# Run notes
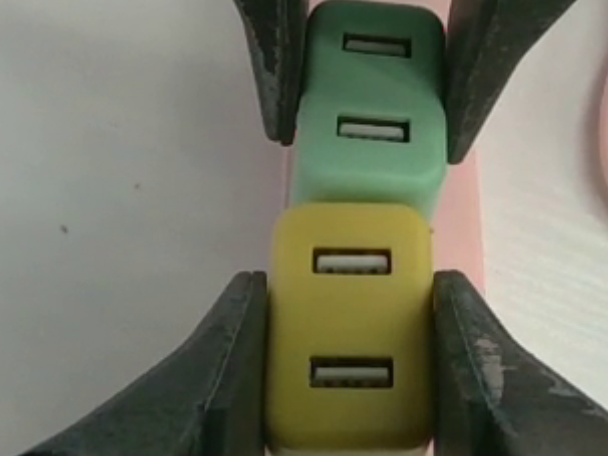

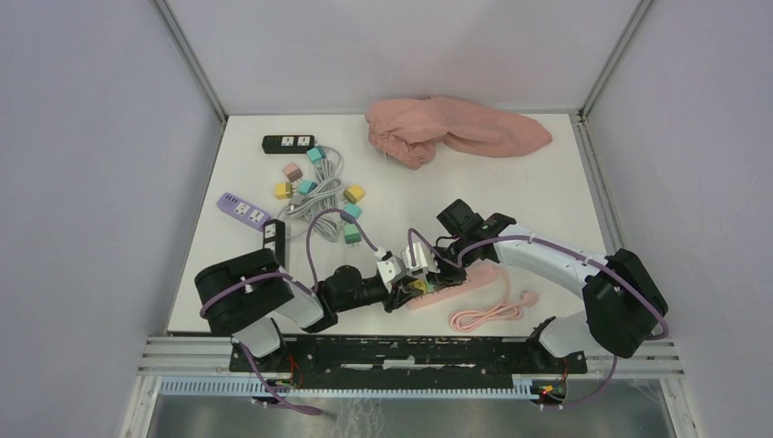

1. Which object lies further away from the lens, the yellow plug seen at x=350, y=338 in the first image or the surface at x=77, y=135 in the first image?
surface at x=77, y=135 in the first image
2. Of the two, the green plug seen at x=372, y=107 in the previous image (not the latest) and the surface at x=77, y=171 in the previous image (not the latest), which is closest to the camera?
green plug seen at x=372, y=107 in the previous image (not the latest)
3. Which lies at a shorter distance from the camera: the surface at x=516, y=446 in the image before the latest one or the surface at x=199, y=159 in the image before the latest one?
surface at x=516, y=446 in the image before the latest one
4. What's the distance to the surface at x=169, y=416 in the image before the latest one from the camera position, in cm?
8.8
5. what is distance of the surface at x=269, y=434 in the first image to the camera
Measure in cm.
12.7
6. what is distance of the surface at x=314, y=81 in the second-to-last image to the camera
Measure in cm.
14.9
